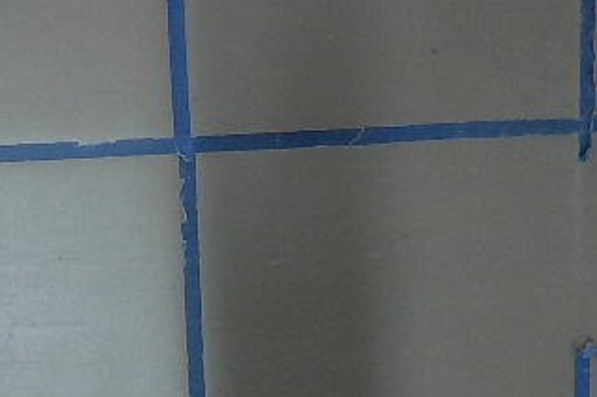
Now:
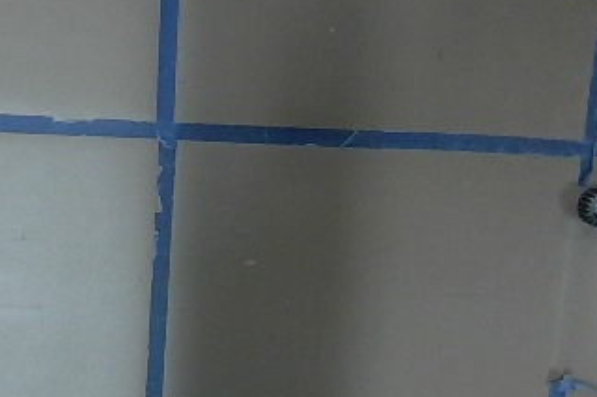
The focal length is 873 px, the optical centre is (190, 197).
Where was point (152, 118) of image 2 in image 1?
[170, 134]
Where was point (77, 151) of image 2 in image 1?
[104, 172]
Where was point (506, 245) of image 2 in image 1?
[517, 223]
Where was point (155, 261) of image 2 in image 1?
[186, 269]
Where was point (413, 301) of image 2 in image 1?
[434, 285]
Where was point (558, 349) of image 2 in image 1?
[579, 319]
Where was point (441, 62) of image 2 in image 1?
[437, 56]
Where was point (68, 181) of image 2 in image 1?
[98, 201]
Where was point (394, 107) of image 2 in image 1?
[397, 102]
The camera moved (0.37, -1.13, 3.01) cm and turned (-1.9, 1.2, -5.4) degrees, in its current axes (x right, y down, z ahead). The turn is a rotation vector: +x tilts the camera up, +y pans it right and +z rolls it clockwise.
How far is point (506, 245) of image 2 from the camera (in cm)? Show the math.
Same point in image 1: (517, 223)
Lens distortion: small
Without the rotation = (517, 223) rotated by (1.9, -1.2, 5.4) degrees = (494, 224)
Parallax in y = 224 - 245 = -21 px
Pixels from centre = 224 - 197 = 27 px
Depth = (focal length * move down - pixels from centre * move ahead) / parallax = (873 * (-1.13) - 27 * 3.01) / (-21) = (-986.49 - 81.27) / (-21) = -1067.76 / (-21) = 50.8 cm
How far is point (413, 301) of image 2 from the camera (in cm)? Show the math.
Same point in image 1: (434, 285)
Lens distortion: small
Without the rotation = (434, 285) rotated by (1.9, -1.2, 5.4) degrees = (406, 277)
Parallax in y = 277 - 301 = -24 px
Pixels from centre = 277 - 197 = 80 px
Depth = (focal length * move down - pixels from centre * move ahead) / parallax = (873 * (-1.13) - 80 * 3.01) / (-24) = (-986.49 - 240.8) / (-24) = -1227.29 / (-24) = 51.1 cm
